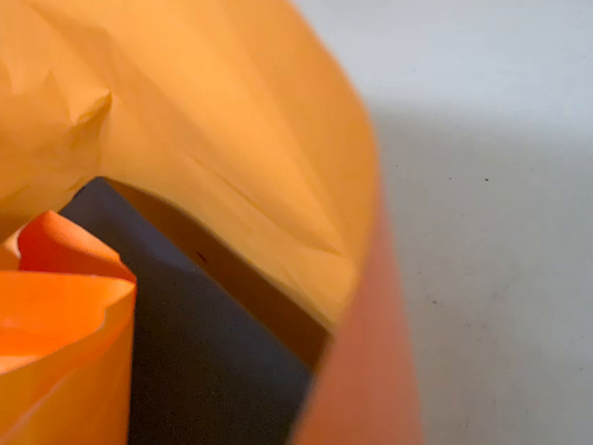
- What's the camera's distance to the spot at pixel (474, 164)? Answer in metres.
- Depth: 0.276 metres.
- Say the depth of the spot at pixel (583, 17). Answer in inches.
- The depth is 12.6 inches.
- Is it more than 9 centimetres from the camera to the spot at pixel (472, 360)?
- Yep.
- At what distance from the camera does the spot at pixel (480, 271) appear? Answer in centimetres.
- Close to 24.0 centimetres.
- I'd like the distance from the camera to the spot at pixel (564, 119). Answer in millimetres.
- It's about 279 millimetres away.
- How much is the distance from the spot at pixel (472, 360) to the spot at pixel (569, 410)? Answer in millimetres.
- I get 36 millimetres.
